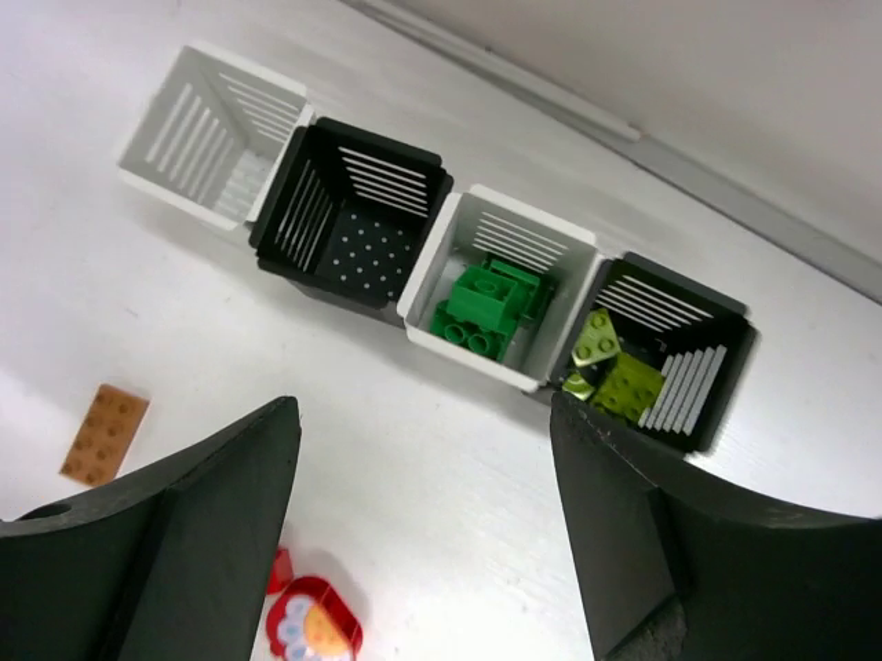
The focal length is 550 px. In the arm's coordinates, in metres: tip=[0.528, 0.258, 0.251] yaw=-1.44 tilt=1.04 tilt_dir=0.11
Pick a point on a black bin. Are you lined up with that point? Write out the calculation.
Black bin: pixel (689, 394)
Where the gripper would land if it went straight down: (428, 418)
Gap right in the image ≈ 0.143 m
Gap up in the image ≈ 0.009 m
Image right, in the arm's axes = (cos(yaw), sin(yaw)) = (cos(-1.44), sin(-1.44)) = (0.130, -0.991)
Image up, in the arm's axes = (-sin(yaw), cos(yaw)) = (0.991, 0.130)
Move = gap right * image right + gap up * image up = 0.143 * (0.130, -0.991) + 0.009 * (0.991, 0.130) = (0.028, -0.141) m
Target = tip + move = (0.528, 0.258) + (0.028, -0.141) = (0.556, 0.117) m
Length of the move = sqrt(0.028^2 + (-0.141)^2) = 0.144 m
Lined up (within 0.02 m)? 0.144 >= 0.02, so no
